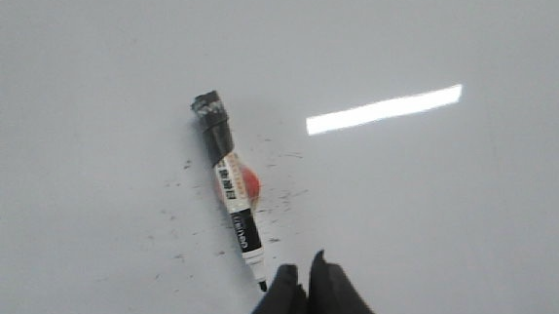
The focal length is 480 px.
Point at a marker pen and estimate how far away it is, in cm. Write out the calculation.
Pixel: (206, 106)
Endpoints: (203, 95), (265, 276)
Size in pixels = √((265 - 203)² + (276 - 95)²) = 191 px
True size ≈ 12.7 cm
Distance = focal length × true size / size in pixels = 480 × 12.7 / 191 = 31.9 cm
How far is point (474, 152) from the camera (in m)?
0.35
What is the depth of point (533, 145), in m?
0.35
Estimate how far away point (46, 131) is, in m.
0.33
